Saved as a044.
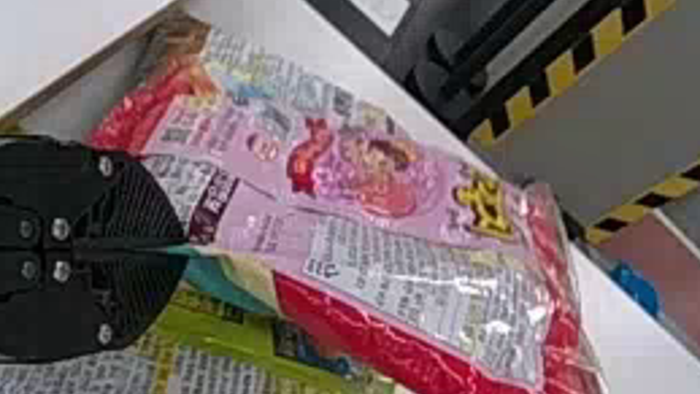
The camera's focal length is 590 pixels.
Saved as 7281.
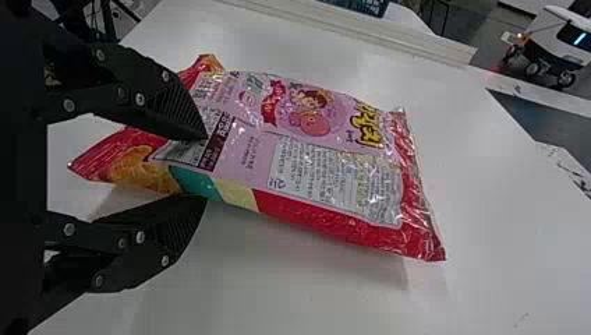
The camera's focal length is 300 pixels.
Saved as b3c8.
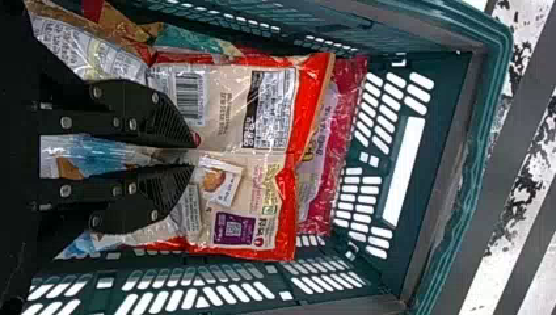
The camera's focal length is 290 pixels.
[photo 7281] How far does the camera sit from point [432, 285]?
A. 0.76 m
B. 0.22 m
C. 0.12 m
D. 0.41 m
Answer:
B. 0.22 m
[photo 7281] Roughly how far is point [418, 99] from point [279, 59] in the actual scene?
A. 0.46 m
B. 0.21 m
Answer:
B. 0.21 m
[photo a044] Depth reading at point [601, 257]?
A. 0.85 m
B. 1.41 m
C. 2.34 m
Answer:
C. 2.34 m
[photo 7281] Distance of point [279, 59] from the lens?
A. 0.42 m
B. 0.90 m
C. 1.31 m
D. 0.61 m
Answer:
A. 0.42 m
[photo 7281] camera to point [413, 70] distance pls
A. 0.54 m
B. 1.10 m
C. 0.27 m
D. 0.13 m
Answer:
A. 0.54 m
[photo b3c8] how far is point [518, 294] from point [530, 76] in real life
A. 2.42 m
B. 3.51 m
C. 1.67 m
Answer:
C. 1.67 m
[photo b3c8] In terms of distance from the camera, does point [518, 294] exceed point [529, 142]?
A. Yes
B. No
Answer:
A. Yes
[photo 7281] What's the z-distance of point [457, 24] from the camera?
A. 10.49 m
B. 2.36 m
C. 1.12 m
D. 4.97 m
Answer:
D. 4.97 m
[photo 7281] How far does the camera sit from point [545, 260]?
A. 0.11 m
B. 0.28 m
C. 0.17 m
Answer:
B. 0.28 m
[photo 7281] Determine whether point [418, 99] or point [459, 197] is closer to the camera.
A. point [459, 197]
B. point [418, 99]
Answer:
A. point [459, 197]
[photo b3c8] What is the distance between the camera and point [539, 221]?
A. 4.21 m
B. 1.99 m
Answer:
B. 1.99 m
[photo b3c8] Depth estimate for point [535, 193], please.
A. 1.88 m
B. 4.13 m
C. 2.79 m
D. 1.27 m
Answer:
A. 1.88 m
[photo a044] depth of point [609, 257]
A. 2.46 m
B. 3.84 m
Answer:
A. 2.46 m
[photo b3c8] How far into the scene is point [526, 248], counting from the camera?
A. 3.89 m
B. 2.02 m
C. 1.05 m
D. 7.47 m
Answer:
B. 2.02 m
